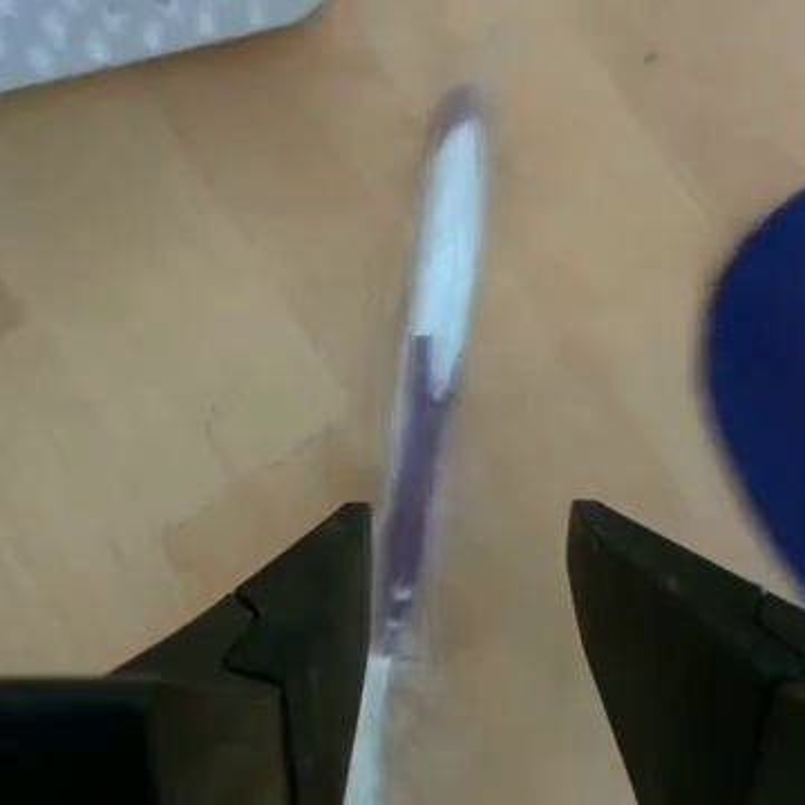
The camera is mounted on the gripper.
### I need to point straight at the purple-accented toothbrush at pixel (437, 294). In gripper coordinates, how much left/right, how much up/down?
Left 0.002 m, up 0.025 m.

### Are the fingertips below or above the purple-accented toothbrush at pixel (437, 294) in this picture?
Below.

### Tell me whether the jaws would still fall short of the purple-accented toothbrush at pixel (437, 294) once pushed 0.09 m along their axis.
No.

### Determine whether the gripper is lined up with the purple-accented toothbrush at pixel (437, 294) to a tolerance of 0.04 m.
Yes.

